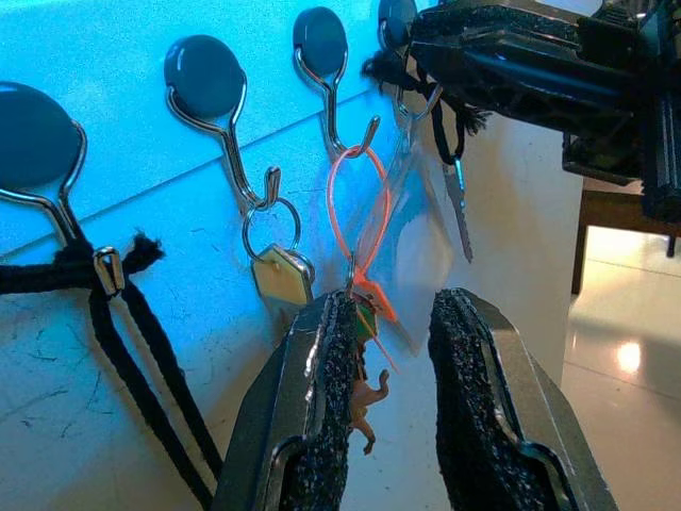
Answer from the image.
**Which of these two is further from the camera: point (664, 160), point (339, 359)?**
point (664, 160)

**Point (127, 364) — depth (m)?**
0.097

**For this image, determine the depth of point (101, 351). Measure in m.**
0.095

**What's the camera depth reading for point (494, 66) (m)?**
0.130

